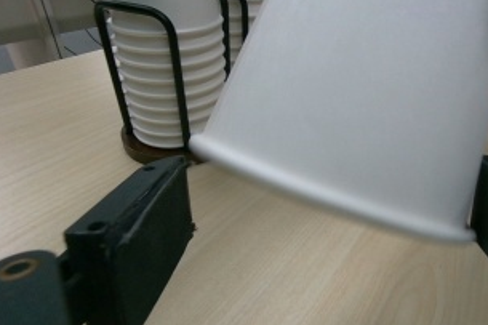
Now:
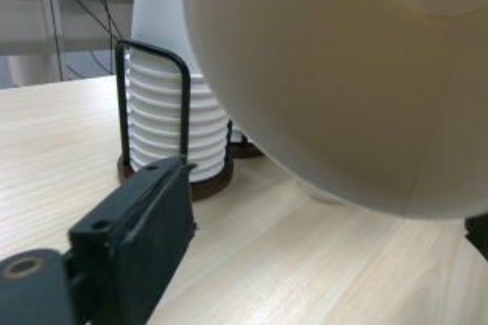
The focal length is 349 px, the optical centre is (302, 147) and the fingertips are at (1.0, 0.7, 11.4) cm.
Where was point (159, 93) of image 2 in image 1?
[148, 54]
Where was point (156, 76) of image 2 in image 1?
[141, 36]
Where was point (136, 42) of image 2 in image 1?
[114, 1]
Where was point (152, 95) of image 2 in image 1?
[141, 57]
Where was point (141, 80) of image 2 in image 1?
[127, 43]
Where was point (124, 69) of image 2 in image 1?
[108, 35]
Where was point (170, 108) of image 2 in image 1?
[162, 68]
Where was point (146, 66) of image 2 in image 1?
[130, 27]
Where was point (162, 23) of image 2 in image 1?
out of view
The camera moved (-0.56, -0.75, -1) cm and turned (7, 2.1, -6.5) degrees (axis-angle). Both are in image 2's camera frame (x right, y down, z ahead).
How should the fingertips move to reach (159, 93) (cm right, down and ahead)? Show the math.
Match in image 1: (148, 54)
Lens distortion: small
Corrected for the turn = (148, 54) rotated by (-7, -2.1, 6.5) degrees = (146, 80)
Disparity in x = 146 − 159 = -13 px
Pixels from centre = 146 − 302 = -156 px
Depth = (focal length × move right − pixels from centre × move ahead) / disparity = (349 × (-0.56) − (-156) × (-1)) / (-13) = (-195.44 − 156) / (-13) = -351.44 / (-13) = 27.0 cm
Right of the camera = (x − centre x) × depth / focal length = (159 − 302) × 27.0 / 349 = -11.1 cm
Down from the camera = (y − centre y) × depth / focal length = (93 − 147) × 27.0 / 349 = -4.2 cm
Offset = (right, down, depth) − fingertips = (-11.1, -4.2, 27.0) − (1.0, 0.7, 11.4) = (-12.1, -4.9, 15.6) cm
Between the fingers? no
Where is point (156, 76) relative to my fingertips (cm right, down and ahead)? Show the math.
Match in image 1: (141, 36)
Lens distortion: small
Corrected for the turn = (141, 36) rotated by (-7, -2.1, 6.5) degrees = (142, 62)
Disparity in x = 142 − 156 = -14 px
Pixels from centre = 142 − 302 = -160 px
Depth = (focal length × move right − pixels from centre × move ahead) / disparity = (349 × (-0.56) − (-160) × (-1)) / (-14) = (-195.44 − 160) / (-14) = -355.44 / (-14) = 25.4 cm
Right of the camera = (x − centre x) × depth / focal length = (156 − 302) × 25.4 / 349 = -10.6 cm
Down from the camera = (y − centre y) × depth / focal length = (76 − 147) × 25.4 / 349 = -5.2 cm
Offset = (right, down, depth) − fingertips = (-10.6, -5.2, 25.4) − (1.0, 0.7, 11.4) = (-11.6, -5.9, 14.0) cm
Between the fingers? no
